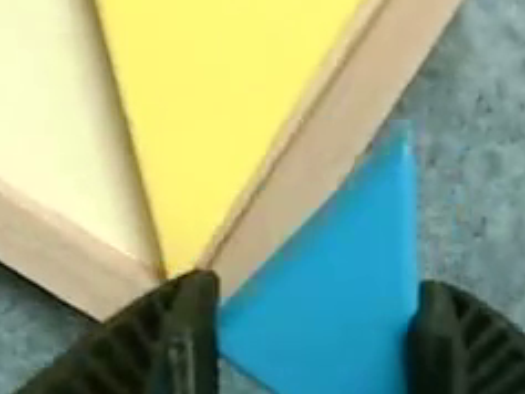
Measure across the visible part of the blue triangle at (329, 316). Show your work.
Actual size ≈ 2.3 cm
Endpoints: (219, 319), (412, 315)
Size in the image = sqrt((412 - 219)^2 + (319 - 315)^2) = 193 px
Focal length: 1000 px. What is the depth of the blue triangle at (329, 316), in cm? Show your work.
Depth = focal length * actual size / size in the image = 1000 * 2.3 / 193 = 11.9 cm
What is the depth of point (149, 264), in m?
0.17
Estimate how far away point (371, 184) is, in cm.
11.9
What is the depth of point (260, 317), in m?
0.12
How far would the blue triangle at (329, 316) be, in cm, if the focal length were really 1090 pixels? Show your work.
Depth = focal length * actual size / size in the image = 1090 * 2.3 / 193 = 13.0 cm
